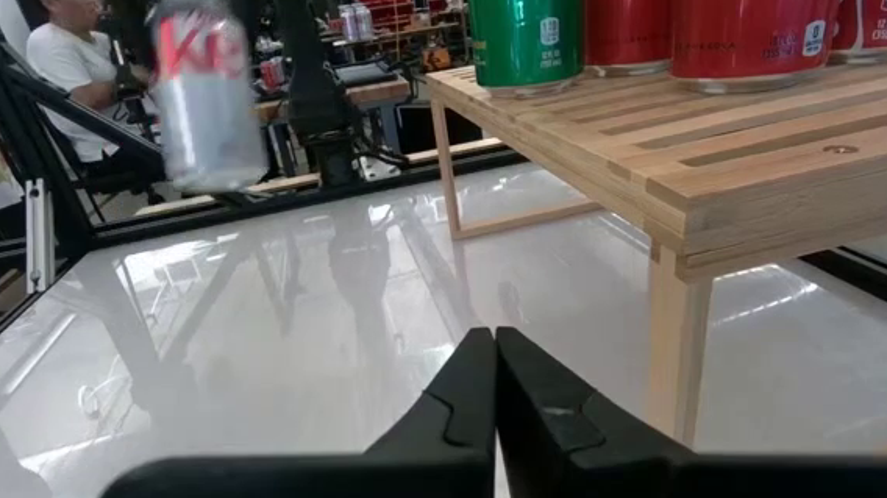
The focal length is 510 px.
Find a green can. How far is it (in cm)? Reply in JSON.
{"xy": [527, 22], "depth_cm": 27.2}
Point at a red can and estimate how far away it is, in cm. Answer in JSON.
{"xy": [626, 16], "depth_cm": 29.6}
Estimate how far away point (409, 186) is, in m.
0.745
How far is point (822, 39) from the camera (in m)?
0.213
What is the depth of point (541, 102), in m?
0.278
